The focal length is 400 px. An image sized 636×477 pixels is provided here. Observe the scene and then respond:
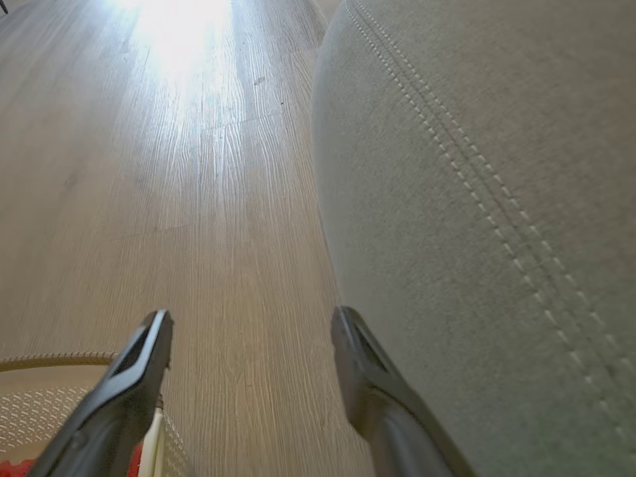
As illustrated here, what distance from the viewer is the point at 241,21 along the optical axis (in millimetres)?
1253

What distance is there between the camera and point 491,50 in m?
0.20

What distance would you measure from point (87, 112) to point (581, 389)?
3.738 feet

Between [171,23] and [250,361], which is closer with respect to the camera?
[250,361]

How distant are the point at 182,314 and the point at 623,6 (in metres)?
0.50

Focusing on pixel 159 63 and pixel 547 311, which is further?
pixel 159 63

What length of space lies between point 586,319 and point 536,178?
5.2 centimetres

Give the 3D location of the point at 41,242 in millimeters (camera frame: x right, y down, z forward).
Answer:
(-495, 6, 644)

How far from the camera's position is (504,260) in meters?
0.15

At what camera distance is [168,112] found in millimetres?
910

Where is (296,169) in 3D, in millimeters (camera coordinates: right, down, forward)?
(-39, -124, 730)

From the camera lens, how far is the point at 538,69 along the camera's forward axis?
0.594ft

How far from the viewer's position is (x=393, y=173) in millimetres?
227

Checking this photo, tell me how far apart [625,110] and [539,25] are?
72mm

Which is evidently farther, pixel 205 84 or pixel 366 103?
pixel 205 84

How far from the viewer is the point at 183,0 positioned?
1490mm

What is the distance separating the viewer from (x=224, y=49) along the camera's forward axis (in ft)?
3.68

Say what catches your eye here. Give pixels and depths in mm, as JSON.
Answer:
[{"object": "basket", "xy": [0, 425], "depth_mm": 338}, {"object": "seat", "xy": [539, 209], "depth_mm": 145}]
